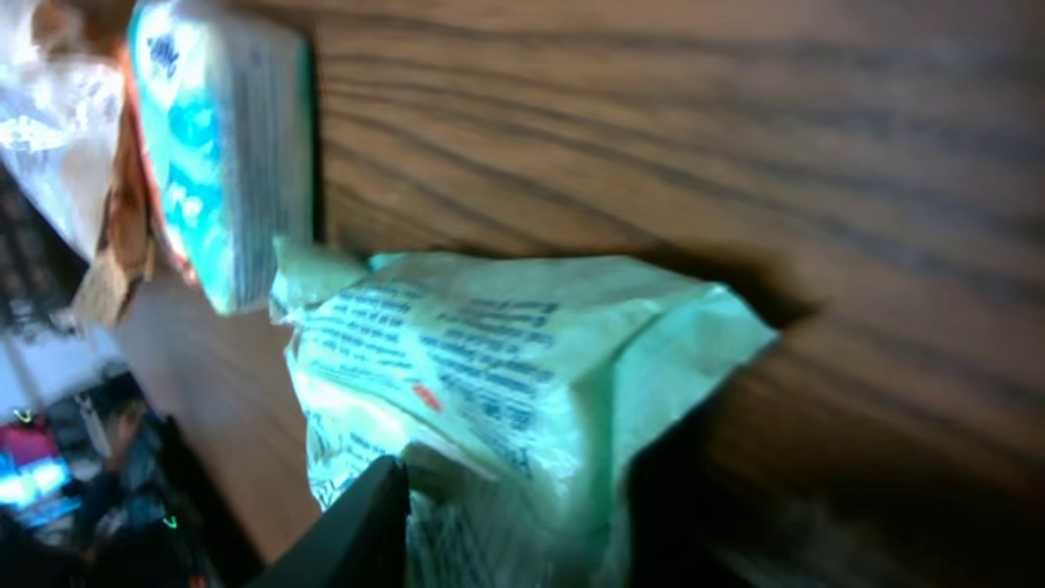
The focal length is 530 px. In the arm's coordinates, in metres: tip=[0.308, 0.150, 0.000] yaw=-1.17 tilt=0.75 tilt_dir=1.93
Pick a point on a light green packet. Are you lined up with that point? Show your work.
Light green packet: pixel (502, 369)
Going straight down, the gripper lands at: (516, 485)
Offset right in the image ~ 0.007 m (measured in the arm's xy plane; from this camera angle, the point appears left of the landing spot)
Offset up in the image ~ 0.032 m
Image right, in the arm's axes = (cos(yaw), sin(yaw)) = (cos(-1.17), sin(-1.17)) = (0.390, -0.921)
Image up, in the arm's axes = (-sin(yaw), cos(yaw)) = (0.921, 0.390)
Move = offset right * image right + offset up * image up = 0.007 * (0.390, -0.921) + 0.032 * (0.921, 0.390) = (0.032, 0.006) m
New position = tip + move = (0.308, 0.150) + (0.032, 0.006) = (0.340, 0.156) m
Distance to move = sqrt(0.032**2 + 0.006**2) = 0.033 m
Lined up (within 0.02 m)? 0.033 >= 0.02, so no
